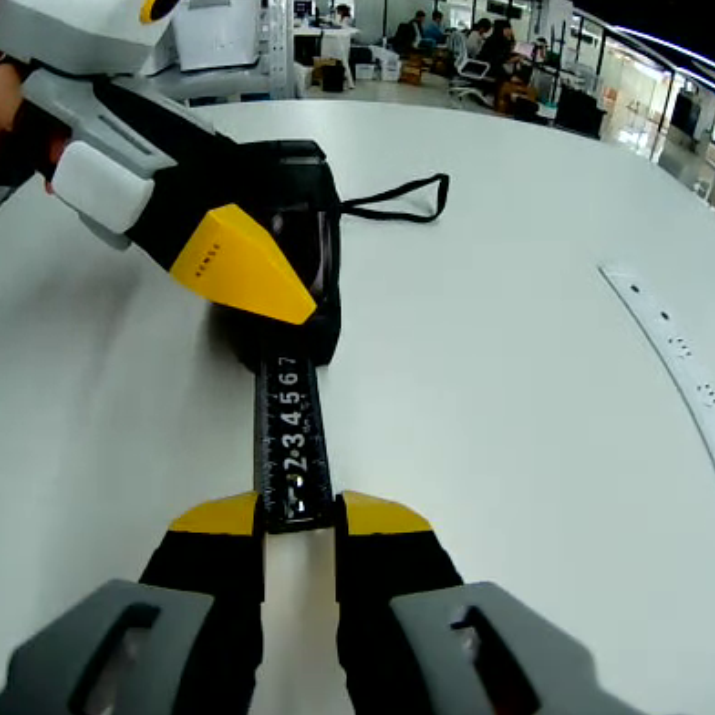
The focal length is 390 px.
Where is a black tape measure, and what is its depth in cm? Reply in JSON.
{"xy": [294, 489], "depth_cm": 11.2}
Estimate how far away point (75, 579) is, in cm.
9.8
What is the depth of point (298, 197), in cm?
13.6
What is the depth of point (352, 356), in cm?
17.8
